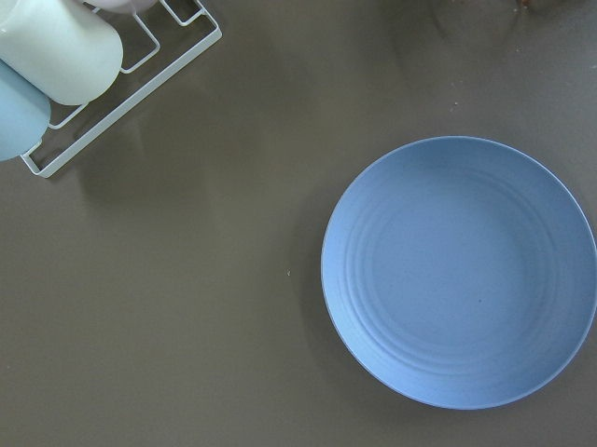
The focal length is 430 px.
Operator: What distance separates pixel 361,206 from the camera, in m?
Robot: 0.383 m
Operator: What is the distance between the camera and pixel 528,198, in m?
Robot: 0.374 m
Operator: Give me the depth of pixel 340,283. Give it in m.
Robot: 0.376 m
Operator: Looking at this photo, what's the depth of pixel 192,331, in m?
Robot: 0.395 m
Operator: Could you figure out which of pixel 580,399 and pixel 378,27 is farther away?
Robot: pixel 378,27
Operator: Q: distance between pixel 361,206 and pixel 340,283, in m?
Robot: 0.071 m
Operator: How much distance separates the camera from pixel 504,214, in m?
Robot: 0.381 m
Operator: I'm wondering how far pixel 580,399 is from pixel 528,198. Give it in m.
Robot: 0.175 m
